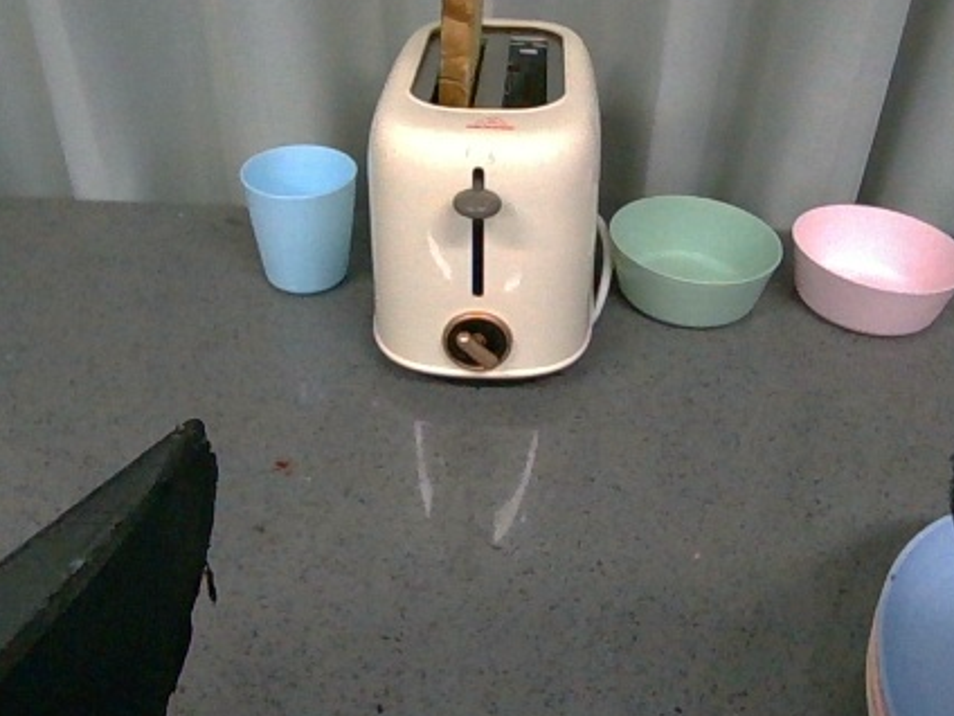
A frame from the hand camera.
Prompt: What distance is the toaster from the robot's fingertips, in m?
Response: 0.363 meters.

